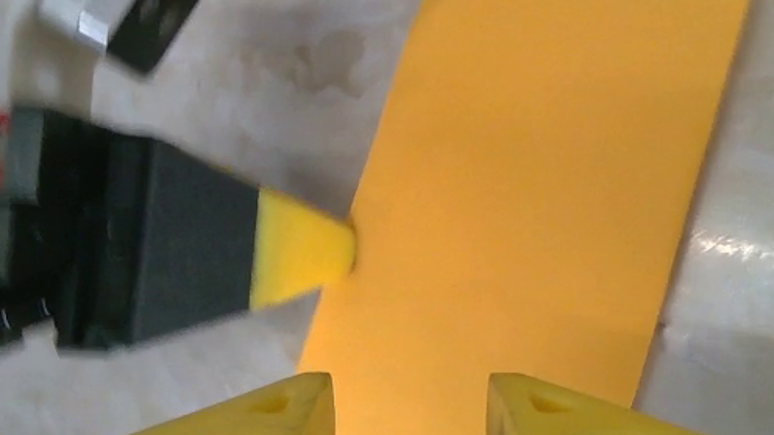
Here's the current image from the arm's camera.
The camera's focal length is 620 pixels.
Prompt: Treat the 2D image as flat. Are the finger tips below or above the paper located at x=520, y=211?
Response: Below

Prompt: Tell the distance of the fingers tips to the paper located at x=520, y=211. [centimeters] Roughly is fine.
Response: Approximately 10 cm

